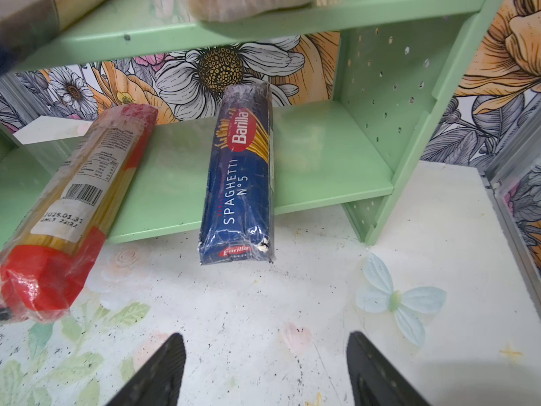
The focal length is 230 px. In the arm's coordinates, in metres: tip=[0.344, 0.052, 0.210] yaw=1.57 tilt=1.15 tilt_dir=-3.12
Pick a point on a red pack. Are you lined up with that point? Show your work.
Red pack: pixel (63, 225)
Where the gripper would land if it went straight down: (275, 388)
Offset right in the image ≈ -0.172 m
Offset up in the image ≈ 0.097 m
Image right, in the arm's axes = (cos(yaw), sin(yaw)) = (cos(1.57), sin(1.57)) = (0.001, 1.000)
Image up, in the arm's axes = (-sin(yaw), cos(yaw)) = (-1.000, 0.001)
Move = offset right · image right + offset up · image up = -0.172 · (0.001, 1.000) + 0.097 · (-1.000, 0.001) = (-0.097, -0.172) m
Target = tip + move = (0.344, 0.052) + (-0.097, -0.172) = (0.247, -0.120) m
Length of the move = √((-0.097)² + (-0.172)²) = 0.197 m
Lined up (within 0.02 m)? 0.197 ≥ 0.02, so no
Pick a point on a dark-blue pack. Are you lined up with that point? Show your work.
Dark-blue pack: pixel (241, 183)
Where the gripper would land if it went straight down: (275, 388)
Offset right in the image ≈ -0.021 m
Offset up in the image ≈ 0.124 m
Image right, in the arm's axes = (cos(yaw), sin(yaw)) = (cos(1.57), sin(1.57)) = (0.001, 1.000)
Image up, in the arm's axes = (-sin(yaw), cos(yaw)) = (-1.000, 0.001)
Move = offset right · image right + offset up · image up = -0.021 · (0.001, 1.000) + 0.124 · (-1.000, 0.001) = (-0.124, -0.021) m
Target = tip + move = (0.344, 0.052) + (-0.124, -0.021) = (0.220, 0.031) m
Length of the move = √((-0.124)² + (-0.021)²) = 0.126 m
Lined up (within 0.02 m)? 0.126 ≥ 0.02, so no
